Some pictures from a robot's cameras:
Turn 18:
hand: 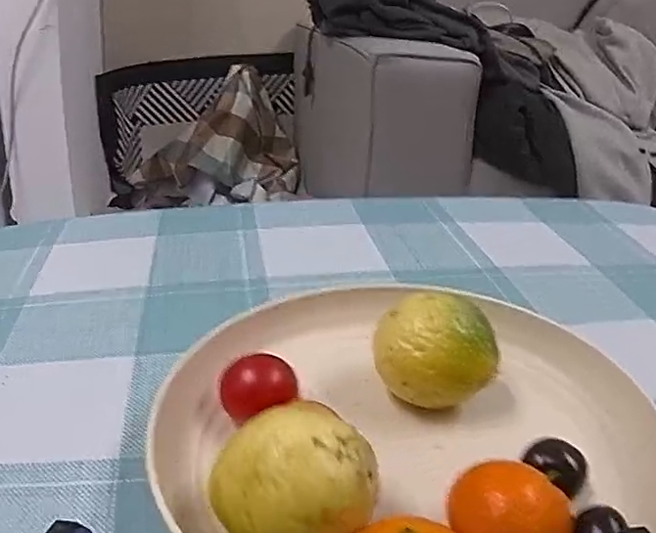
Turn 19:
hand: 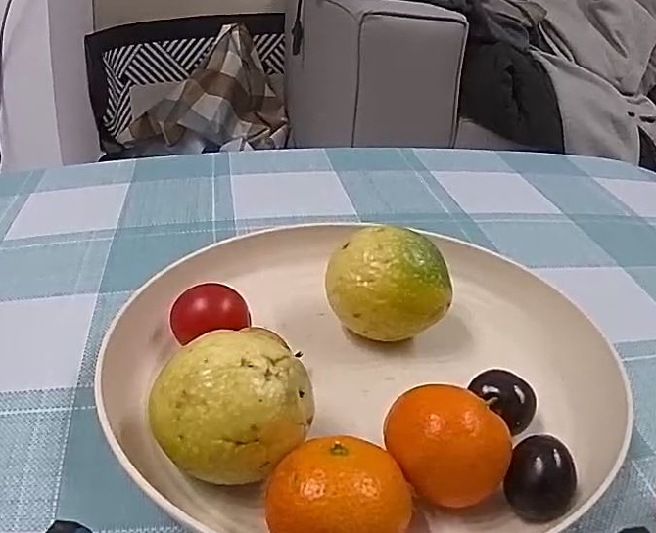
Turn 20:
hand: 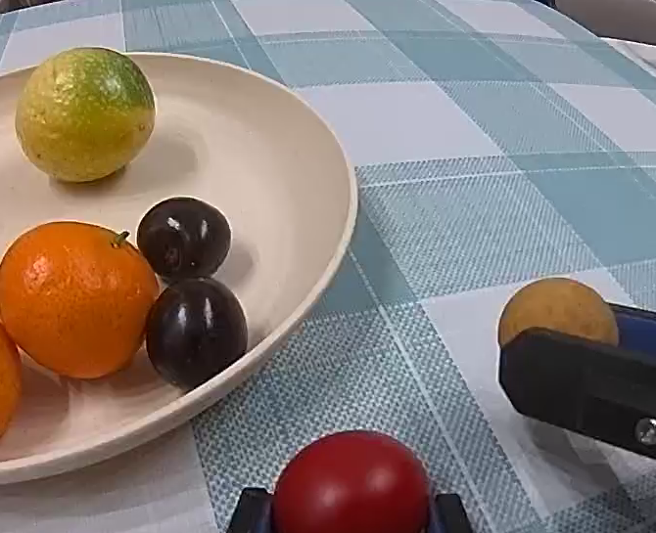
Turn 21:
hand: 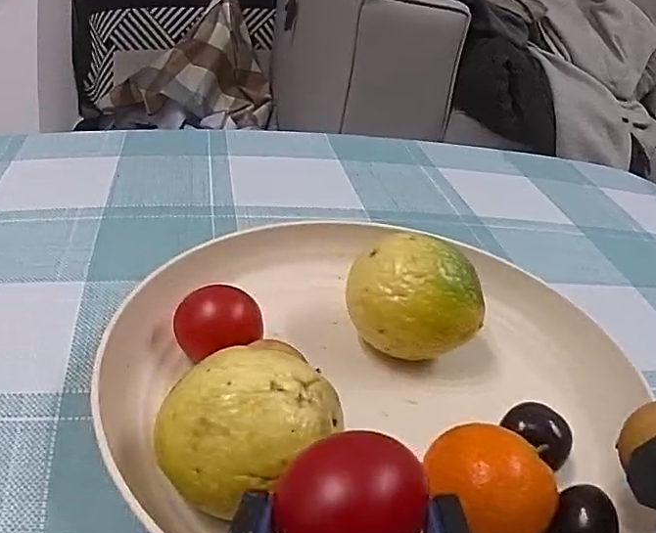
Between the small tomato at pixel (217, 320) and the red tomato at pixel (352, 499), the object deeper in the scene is the small tomato.
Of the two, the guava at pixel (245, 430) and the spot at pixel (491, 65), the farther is the spot at pixel (491, 65).
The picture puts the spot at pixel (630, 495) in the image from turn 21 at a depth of 0.172 m.
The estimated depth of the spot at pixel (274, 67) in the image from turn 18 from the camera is 1.617 m.
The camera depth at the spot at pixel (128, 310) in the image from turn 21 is 0.202 m.
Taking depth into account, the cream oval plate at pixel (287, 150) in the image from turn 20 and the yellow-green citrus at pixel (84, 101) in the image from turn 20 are 0.072 m apart.
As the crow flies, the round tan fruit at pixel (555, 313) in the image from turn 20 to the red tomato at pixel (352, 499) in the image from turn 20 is 0.059 m.
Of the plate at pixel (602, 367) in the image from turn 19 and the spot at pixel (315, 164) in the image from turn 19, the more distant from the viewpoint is the spot at pixel (315, 164) in the image from turn 19.
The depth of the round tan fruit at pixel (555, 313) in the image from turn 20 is 0.124 m.
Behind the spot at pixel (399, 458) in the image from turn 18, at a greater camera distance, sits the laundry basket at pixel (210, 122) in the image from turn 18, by 1.319 m.
